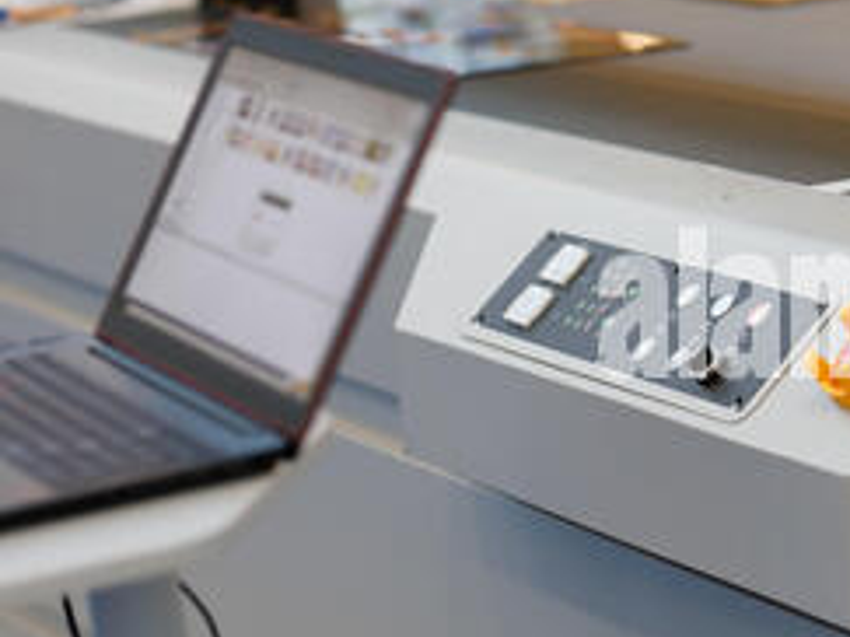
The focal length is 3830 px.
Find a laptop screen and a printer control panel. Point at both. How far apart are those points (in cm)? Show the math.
Laptop screen: at (274, 218), depth ≈ 231.3 cm
Printer control panel: at (648, 323), depth ≈ 268.3 cm
Gap across the image ≈ 22.1 cm
Depth gap = 268.3 - 231.3 = 37.0 cm
Total distance = √(gap across the image² + depth gap²) = √(22.1² + 37.0²) = 43.1 cm
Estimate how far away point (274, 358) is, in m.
2.272
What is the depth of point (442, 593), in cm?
309.7
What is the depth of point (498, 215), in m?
2.899
